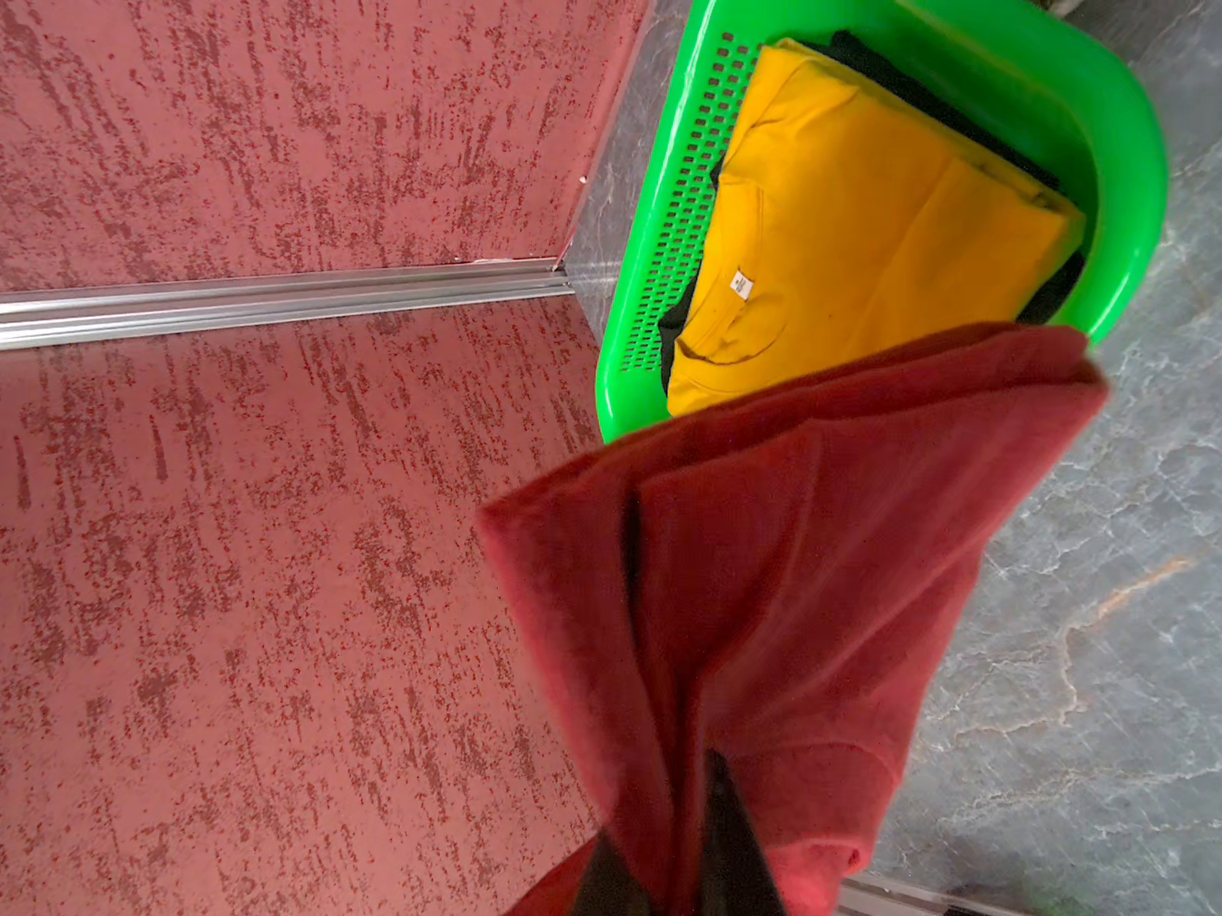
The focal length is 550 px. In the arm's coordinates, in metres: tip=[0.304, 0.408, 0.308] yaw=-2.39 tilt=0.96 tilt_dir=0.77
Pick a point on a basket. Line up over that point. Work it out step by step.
Basket: at (994, 55)
Where the gripper would land: (1214, 418)
Offset right in the image ~ -0.084 m
Offset up in the image ~ 0.126 m
Image right, in the arm's axes = (cos(yaw), sin(yaw)) = (cos(-2.39), sin(-2.39)) = (-0.731, -0.683)
Image up, in the arm's axes = (-sin(yaw), cos(yaw)) = (0.683, -0.731)
Move = offset right * image right + offset up * image up = -0.084 * (-0.731, -0.683) + 0.126 * (0.683, -0.731) = (0.147, -0.035) m
Target = tip + move = (0.304, 0.408) + (0.147, -0.035) = (0.451, 0.373) m
Distance to move = sqrt(0.147**2 + (-0.035)**2) = 0.151 m
Lined up before moving (within 0.02 m)? 0.151 >= 0.02, so no
